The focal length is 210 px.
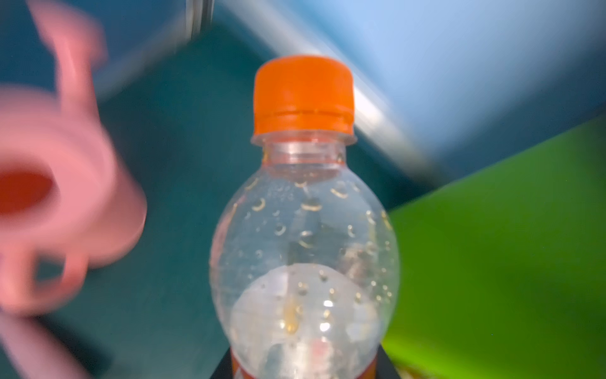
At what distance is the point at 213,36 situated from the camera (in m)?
0.350

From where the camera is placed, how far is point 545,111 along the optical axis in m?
0.300

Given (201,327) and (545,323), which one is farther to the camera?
(201,327)

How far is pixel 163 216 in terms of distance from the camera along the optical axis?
0.848ft

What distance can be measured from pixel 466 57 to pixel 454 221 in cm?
21.6

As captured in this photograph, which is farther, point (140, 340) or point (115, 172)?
point (140, 340)

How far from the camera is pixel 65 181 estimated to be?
13.9 cm

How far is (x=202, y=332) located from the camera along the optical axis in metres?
0.248

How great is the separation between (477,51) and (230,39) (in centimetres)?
37.2

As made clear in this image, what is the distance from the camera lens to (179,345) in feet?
0.774

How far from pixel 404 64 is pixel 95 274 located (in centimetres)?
48.2

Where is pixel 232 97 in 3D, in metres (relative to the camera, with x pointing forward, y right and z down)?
(0.337, -0.106, -0.167)

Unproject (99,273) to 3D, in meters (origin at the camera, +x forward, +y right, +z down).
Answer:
(0.222, -0.208, 0.061)

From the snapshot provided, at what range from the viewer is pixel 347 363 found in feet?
0.199

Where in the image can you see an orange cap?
(304, 95)

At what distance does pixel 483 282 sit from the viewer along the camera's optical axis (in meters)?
0.215

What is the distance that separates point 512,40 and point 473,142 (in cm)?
14.6

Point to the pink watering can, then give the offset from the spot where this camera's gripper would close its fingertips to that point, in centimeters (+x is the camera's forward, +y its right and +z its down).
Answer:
(65, 197), offset (4.3, -15.0, -5.9)

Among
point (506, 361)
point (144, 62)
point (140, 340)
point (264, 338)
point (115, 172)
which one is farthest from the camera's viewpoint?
point (144, 62)
